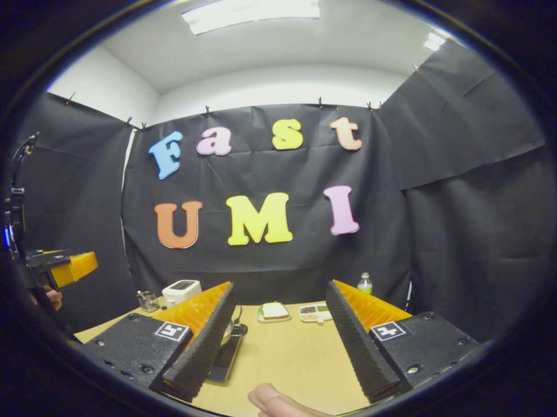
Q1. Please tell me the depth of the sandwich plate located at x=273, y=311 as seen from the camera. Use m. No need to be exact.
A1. It's about 0.69 meters away.

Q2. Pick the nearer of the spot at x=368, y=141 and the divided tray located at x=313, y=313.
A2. It looks like the divided tray located at x=313, y=313 is nearer.

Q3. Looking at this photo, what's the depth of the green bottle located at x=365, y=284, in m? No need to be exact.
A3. About 0.62 meters.

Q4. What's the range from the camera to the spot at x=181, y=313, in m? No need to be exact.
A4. The camera is 0.09 meters from the spot at x=181, y=313.

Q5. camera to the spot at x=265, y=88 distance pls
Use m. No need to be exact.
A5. About 1.55 meters.

